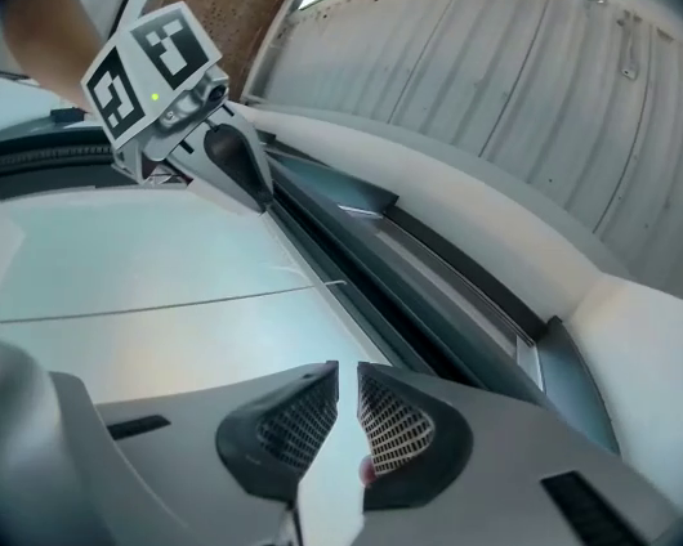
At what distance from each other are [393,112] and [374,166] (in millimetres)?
598

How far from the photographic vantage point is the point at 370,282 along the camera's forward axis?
0.181 m

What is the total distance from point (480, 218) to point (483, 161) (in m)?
0.286

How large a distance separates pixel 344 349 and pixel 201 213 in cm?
33.9

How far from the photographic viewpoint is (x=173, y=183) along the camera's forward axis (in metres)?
0.308

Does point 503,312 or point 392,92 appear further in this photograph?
point 392,92

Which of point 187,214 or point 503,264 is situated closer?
point 187,214

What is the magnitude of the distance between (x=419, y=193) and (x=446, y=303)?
33.19 inches

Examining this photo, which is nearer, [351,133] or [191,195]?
[191,195]

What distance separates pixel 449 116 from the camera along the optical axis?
892 mm

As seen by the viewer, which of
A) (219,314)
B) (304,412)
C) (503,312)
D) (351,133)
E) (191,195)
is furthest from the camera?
(351,133)

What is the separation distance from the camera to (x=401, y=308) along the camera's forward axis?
16.2 centimetres

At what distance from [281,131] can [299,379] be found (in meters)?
2.294

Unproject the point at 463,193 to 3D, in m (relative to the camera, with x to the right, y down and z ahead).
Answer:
(0.519, -0.336, 0.715)

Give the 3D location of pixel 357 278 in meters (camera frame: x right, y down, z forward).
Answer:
(0.015, 0.006, 0.185)

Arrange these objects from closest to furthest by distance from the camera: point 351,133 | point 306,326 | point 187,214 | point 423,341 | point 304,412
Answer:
point 304,412
point 423,341
point 306,326
point 187,214
point 351,133

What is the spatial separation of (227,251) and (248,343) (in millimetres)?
153

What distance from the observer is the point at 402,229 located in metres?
0.877

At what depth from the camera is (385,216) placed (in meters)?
0.933

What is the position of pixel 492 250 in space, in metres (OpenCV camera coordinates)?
(0.604, -0.088, 0.659)

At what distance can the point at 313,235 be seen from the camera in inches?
8.81

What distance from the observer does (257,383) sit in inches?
3.18

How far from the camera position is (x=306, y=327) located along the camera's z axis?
22.2 centimetres
